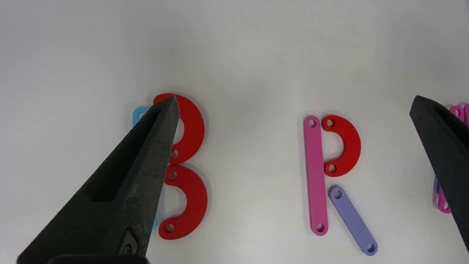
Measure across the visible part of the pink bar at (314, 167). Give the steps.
Actual size ~ 13.1 cm
Endpoints: (311, 116), (320, 235)
Apparent size = sqrt((320 - 311)**2 + (235 - 116)**2) = 119 px
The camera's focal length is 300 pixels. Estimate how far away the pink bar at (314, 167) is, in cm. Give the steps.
Depth = focal length * actual size / apparent size = 300 * 13.1 / 119 = 33.0 cm
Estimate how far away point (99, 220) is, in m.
0.070
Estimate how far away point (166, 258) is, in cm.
29.5
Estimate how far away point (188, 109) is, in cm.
31.2
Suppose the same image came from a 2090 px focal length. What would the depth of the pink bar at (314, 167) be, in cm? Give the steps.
Depth = focal length * actual size / apparent size = 2090 * 13.1 / 119 = 230.1 cm
